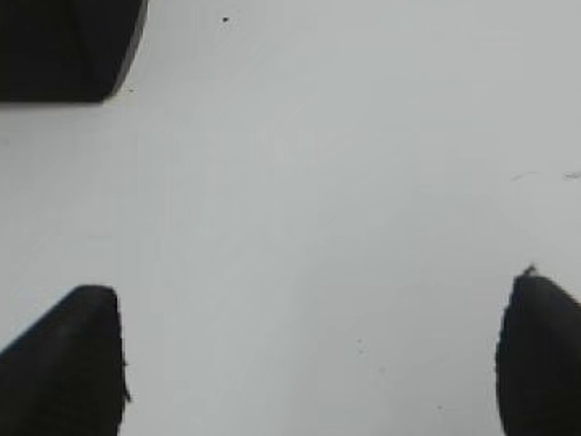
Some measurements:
Input: Need the farther of the spot at pixel 568,18 and the spot at pixel 13,379 from the camera.
Output: spot at pixel 568,18
Input: how far past the spot at pixel 546,379 is the spot at pixel 300,159, depth-wise
Answer in mm. Just the number.
Output: 301
Input: Camera-to-spot at pixel 18,306 range, in mm? Just the number.
Output: 367
Input: From the spot at pixel 334,390, how far is the spot at pixel 483,295, in mm? Just the number.
Output: 81
Input: Let me know the depth of the spot at pixel 334,390. Answer in mm. Just the number.
Output: 340
